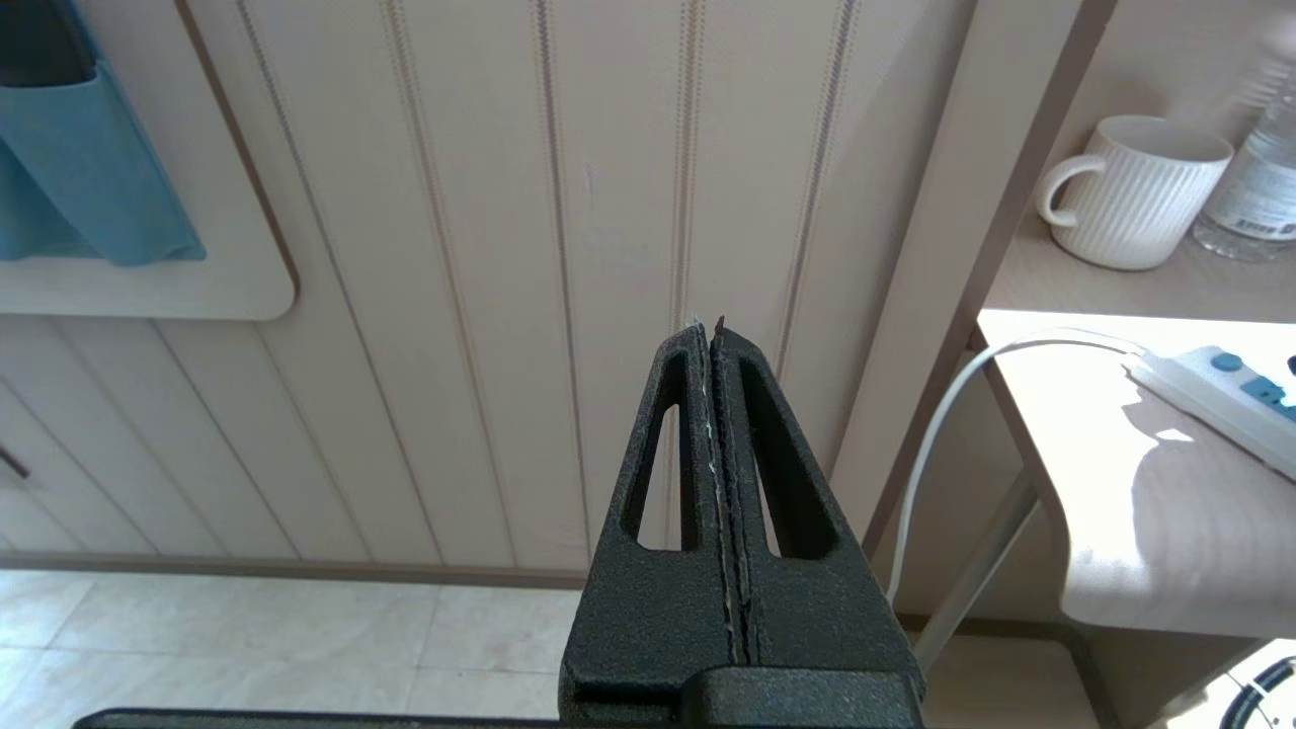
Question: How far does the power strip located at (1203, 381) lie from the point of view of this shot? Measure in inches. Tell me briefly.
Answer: Approximately 16.9 in.

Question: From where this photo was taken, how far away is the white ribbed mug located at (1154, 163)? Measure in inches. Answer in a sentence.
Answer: It's roughly 19.7 in from the lens.

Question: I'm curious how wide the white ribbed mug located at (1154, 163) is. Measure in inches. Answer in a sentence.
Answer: I'd estimate 4.3 in.

